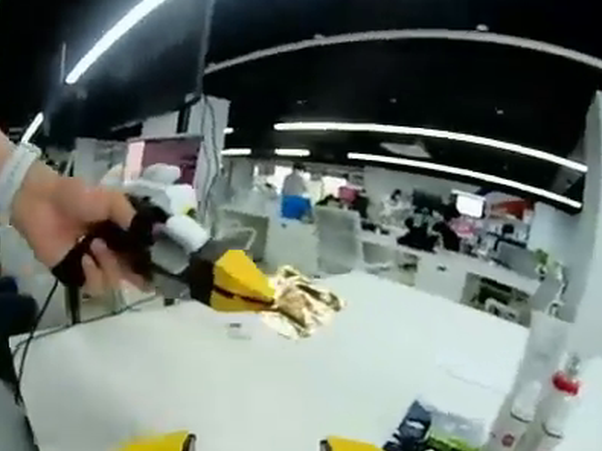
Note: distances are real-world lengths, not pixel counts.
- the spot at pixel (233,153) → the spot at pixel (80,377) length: 5.4 m.
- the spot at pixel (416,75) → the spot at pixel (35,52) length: 4.1 m.
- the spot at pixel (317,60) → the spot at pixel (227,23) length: 1.1 m.
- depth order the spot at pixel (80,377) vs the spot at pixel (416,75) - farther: The spot at pixel (416,75).
